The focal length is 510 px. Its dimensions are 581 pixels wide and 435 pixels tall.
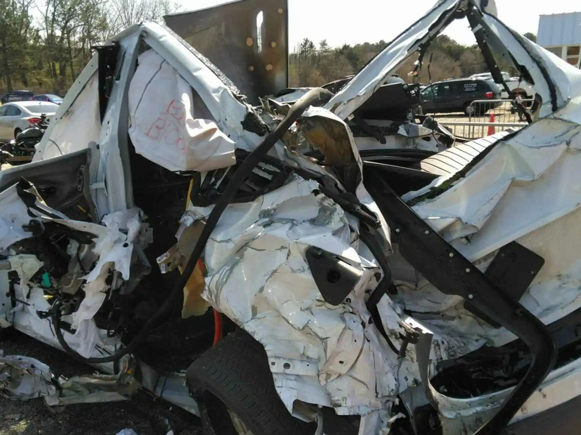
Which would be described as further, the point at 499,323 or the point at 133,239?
the point at 133,239

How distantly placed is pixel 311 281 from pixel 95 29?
53.4 meters

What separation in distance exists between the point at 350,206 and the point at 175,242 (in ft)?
4.27

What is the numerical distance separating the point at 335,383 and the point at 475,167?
1.10 meters

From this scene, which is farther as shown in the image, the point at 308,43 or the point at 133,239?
the point at 308,43

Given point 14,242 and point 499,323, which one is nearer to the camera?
point 499,323

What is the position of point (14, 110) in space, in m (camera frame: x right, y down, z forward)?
(-9.50, -3.70, 17.44)

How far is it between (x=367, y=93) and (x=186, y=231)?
1.05 metres

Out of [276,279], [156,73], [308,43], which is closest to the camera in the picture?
[276,279]

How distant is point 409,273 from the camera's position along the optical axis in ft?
7.51

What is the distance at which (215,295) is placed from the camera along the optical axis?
2138mm

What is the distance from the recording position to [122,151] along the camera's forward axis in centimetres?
274

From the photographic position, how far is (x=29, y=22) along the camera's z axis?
4917cm

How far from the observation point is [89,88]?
305 cm

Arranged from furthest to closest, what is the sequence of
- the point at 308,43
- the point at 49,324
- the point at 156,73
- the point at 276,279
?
the point at 308,43, the point at 49,324, the point at 156,73, the point at 276,279

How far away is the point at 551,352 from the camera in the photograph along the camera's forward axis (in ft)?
6.60

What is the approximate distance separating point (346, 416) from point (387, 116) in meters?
2.51

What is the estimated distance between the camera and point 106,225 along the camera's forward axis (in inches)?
104

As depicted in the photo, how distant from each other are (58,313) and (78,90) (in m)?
1.35

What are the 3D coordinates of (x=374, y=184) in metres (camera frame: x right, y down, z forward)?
(0.39, -0.15, 2.34)

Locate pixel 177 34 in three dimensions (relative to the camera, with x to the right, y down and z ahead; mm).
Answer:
(-705, -1144, 3153)

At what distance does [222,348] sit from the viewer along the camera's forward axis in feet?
7.32

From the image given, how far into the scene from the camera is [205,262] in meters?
2.23
